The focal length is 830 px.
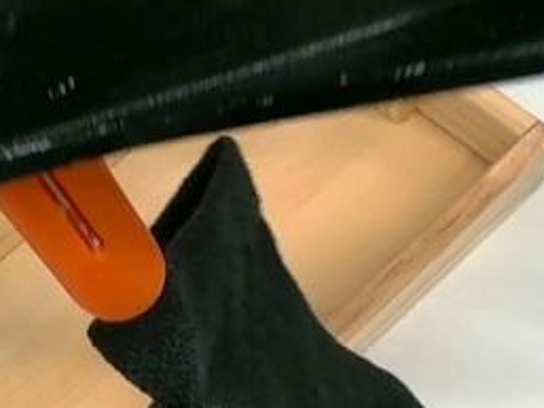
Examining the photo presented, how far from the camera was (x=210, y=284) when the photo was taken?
0.162 meters

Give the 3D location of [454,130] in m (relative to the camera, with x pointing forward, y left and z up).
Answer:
(0.557, -0.117, 0.046)

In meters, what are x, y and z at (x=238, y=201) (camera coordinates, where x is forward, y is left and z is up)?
(0.176, 0.007, 0.000)

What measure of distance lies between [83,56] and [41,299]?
470mm

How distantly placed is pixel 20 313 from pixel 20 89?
0.469 m

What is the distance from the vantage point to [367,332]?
480 mm

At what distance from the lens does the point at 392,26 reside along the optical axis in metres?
0.092

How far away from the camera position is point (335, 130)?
1.889ft

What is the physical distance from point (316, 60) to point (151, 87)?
18 millimetres

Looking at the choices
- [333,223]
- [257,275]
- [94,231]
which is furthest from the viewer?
[333,223]

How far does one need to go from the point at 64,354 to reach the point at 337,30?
45.7 cm

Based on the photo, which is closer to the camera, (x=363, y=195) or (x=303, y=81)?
(x=303, y=81)

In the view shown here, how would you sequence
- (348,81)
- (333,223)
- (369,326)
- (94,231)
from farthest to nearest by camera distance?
(333,223) > (369,326) > (94,231) > (348,81)

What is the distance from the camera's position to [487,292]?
510 mm

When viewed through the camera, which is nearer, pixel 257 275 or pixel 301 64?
pixel 301 64

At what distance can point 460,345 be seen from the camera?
49.4cm

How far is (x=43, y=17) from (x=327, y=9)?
30 millimetres

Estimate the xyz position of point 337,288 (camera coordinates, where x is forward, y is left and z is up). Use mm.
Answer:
(516, -40, -53)

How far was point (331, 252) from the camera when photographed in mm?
529

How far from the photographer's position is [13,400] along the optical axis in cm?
50.0

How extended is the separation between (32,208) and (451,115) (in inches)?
18.44

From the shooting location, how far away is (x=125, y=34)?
90 mm

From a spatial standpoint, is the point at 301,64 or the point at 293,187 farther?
the point at 293,187
